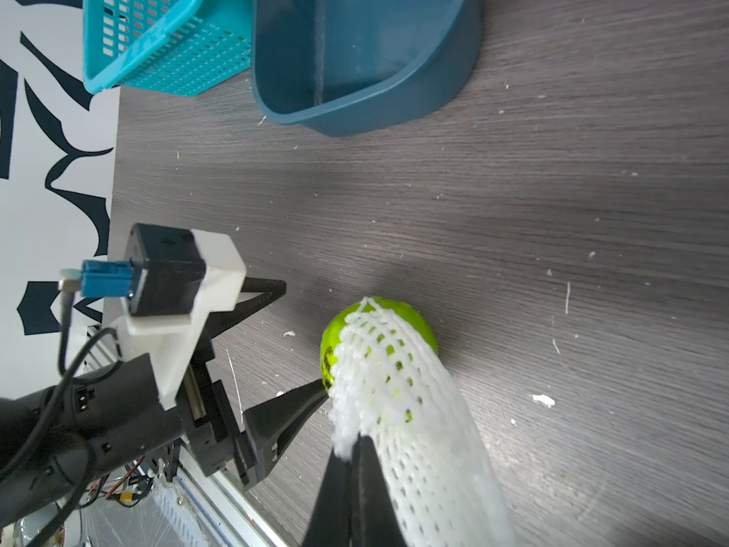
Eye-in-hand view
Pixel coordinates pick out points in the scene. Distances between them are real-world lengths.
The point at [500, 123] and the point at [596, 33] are 6 cm apart.
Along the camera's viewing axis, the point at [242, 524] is 33 cm out.
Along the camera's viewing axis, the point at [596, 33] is 17 cm out.
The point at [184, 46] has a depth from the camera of 27 cm.
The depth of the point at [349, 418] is 10 cm.
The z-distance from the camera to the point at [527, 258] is 19 cm.
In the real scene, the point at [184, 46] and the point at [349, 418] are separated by 32 cm, point to point.
